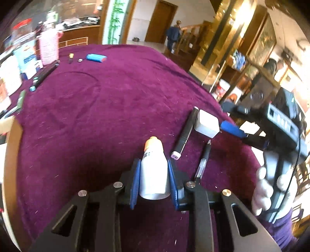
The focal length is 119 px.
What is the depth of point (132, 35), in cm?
323.8
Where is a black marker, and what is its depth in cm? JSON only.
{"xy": [185, 133], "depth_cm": 20.6}
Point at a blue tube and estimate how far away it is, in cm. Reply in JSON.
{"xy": [96, 58], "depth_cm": 31.5}
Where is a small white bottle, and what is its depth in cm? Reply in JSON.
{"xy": [154, 170], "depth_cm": 9.7}
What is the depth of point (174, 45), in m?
2.644
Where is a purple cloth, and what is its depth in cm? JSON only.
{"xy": [97, 116], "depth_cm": 19.1}
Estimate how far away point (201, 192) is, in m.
0.065
